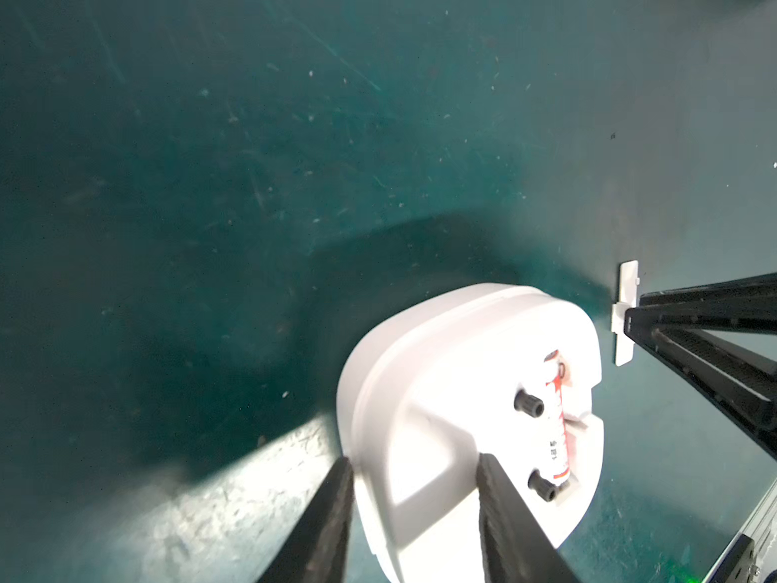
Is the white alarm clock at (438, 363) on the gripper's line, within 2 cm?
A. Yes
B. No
B.
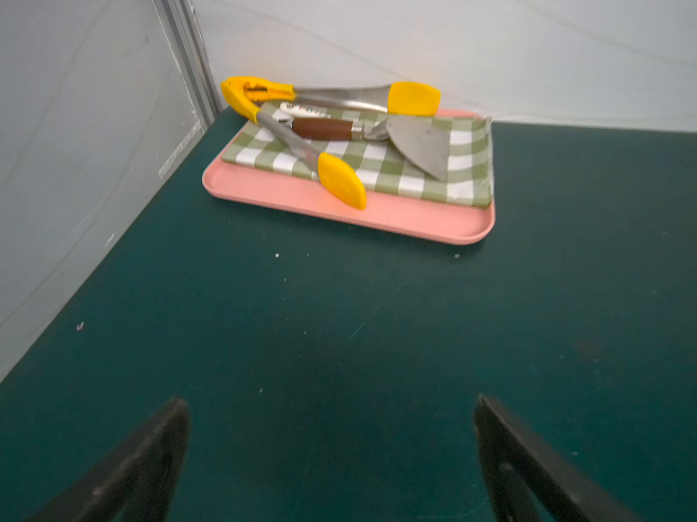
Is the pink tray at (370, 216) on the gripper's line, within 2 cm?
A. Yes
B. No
B.
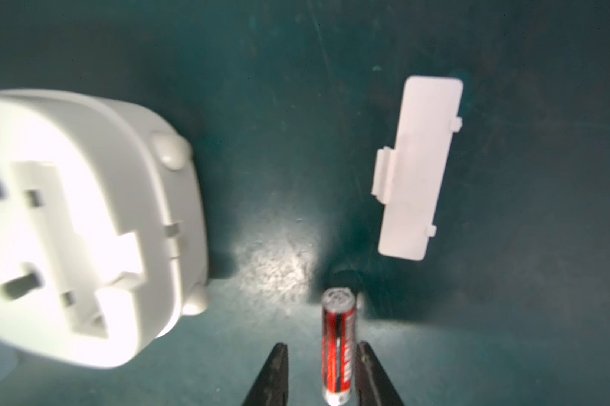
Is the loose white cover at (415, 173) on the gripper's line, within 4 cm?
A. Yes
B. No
B.
